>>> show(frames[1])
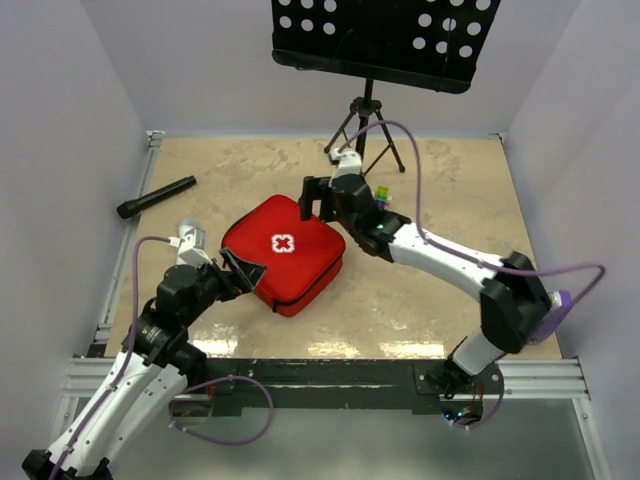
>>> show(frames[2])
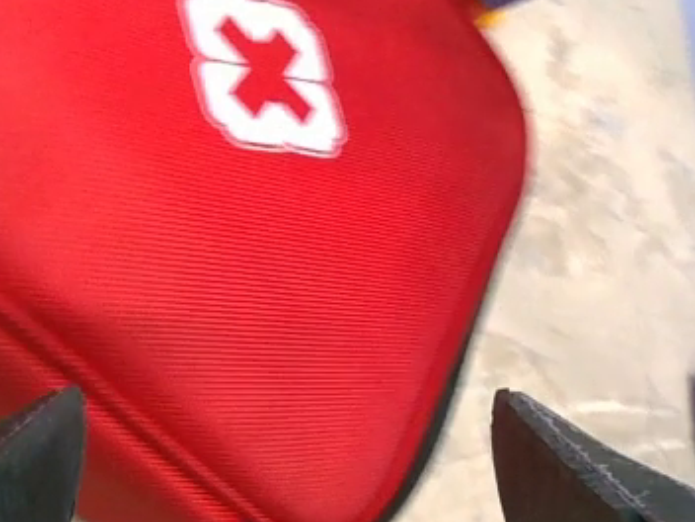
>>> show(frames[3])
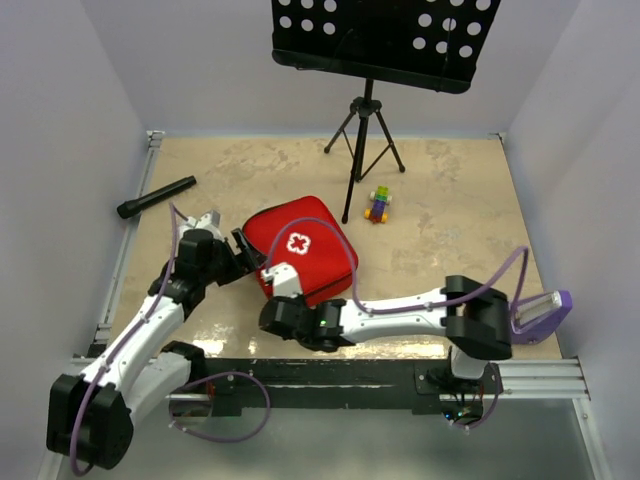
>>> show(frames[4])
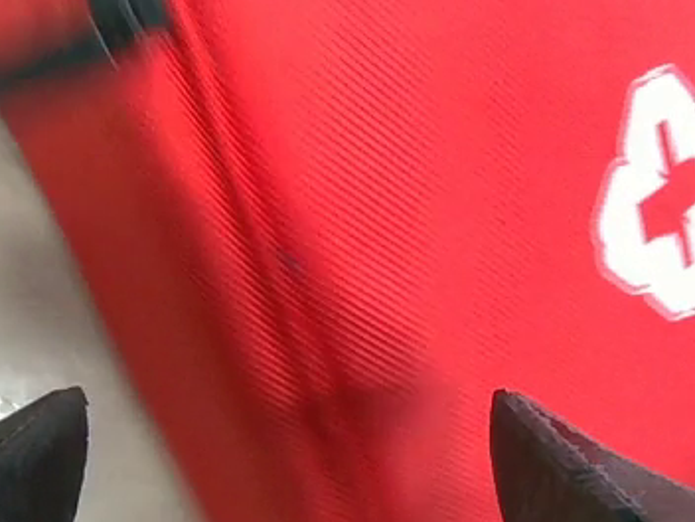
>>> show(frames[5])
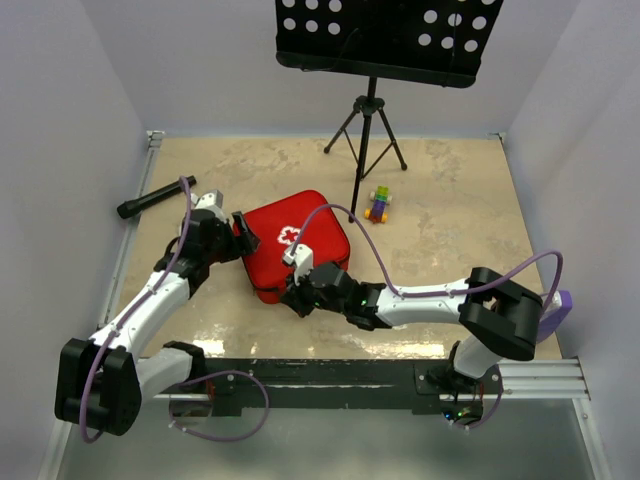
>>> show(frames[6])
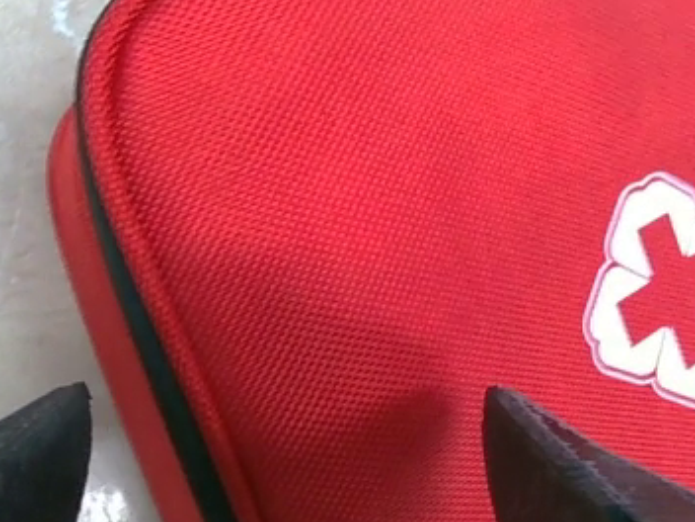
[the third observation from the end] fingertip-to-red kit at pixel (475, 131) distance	6.8 cm
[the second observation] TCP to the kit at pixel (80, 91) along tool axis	8.7 cm
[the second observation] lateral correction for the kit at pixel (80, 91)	Left
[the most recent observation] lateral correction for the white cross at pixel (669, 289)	Right
